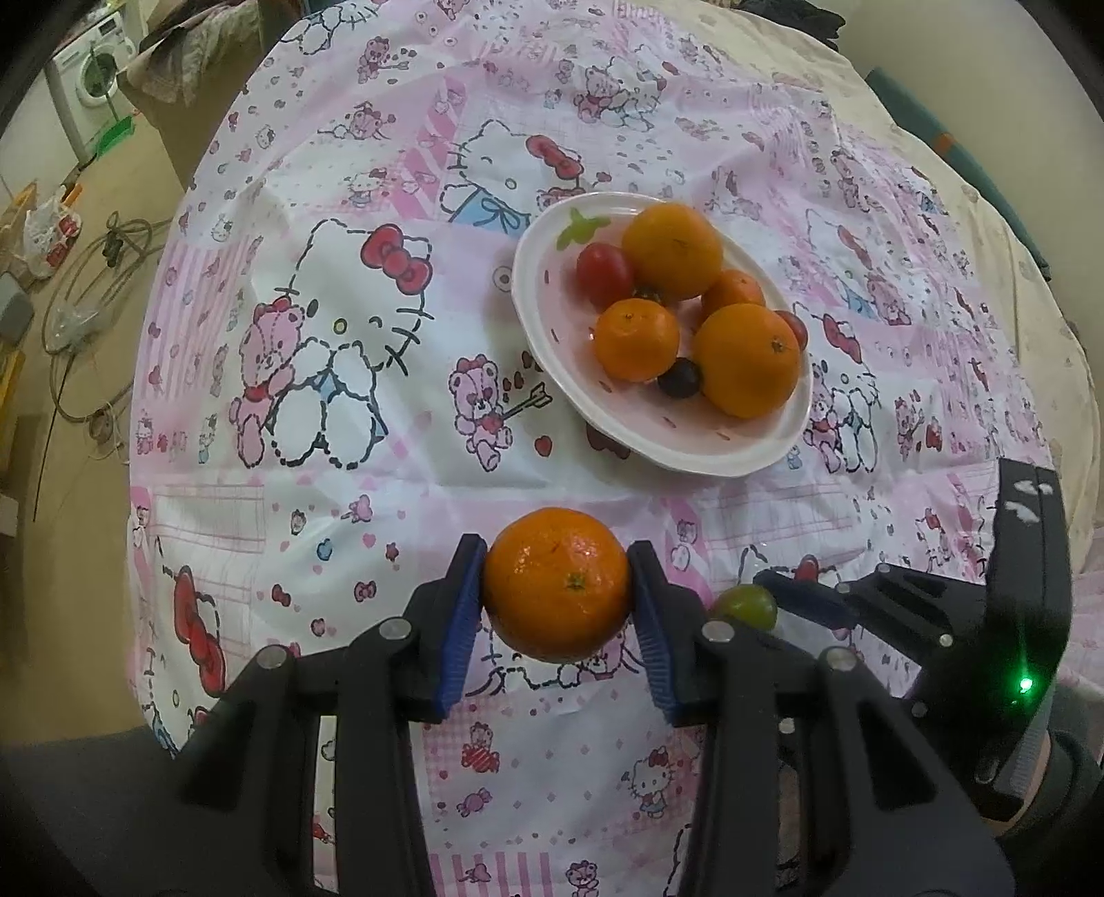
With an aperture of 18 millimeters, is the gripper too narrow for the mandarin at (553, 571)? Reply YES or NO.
YES.

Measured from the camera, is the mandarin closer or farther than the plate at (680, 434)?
Closer.

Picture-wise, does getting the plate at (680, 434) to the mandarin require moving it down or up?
Down.

